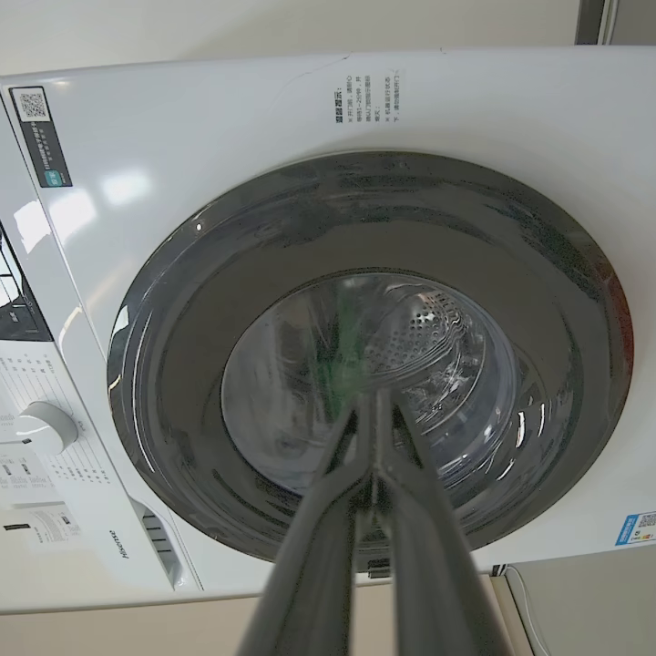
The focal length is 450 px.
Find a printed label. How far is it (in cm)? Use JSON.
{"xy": [368, 103], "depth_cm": 31.1}
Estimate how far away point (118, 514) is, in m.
0.517
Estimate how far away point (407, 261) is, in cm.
35.7
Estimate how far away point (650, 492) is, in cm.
52.6
